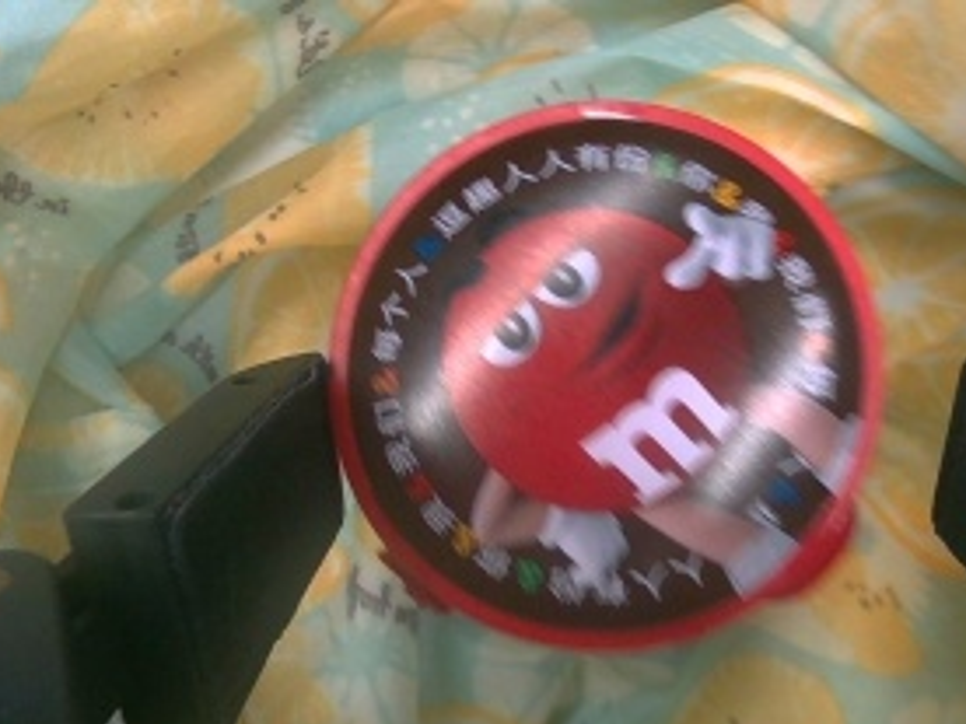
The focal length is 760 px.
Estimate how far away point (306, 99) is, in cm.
14.6
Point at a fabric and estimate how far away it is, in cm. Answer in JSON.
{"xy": [131, 162], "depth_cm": 13.2}
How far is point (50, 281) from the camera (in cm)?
13.6
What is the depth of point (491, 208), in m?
0.081
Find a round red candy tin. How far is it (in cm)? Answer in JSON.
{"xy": [607, 396], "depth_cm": 7.7}
